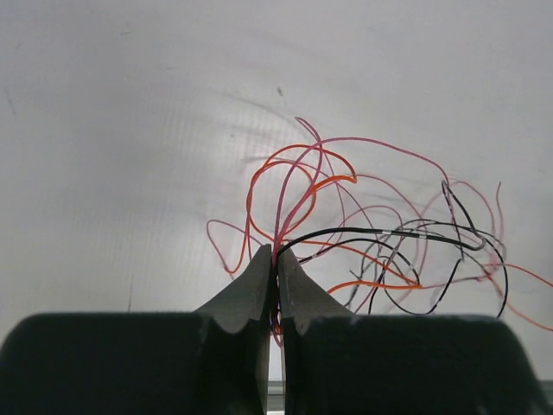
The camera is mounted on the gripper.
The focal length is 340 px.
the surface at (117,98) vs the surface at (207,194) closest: the surface at (117,98)
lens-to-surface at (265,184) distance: 27.8 cm
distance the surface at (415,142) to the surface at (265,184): 14.1 cm
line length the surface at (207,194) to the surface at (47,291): 14.4 cm
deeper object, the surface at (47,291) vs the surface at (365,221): the surface at (365,221)
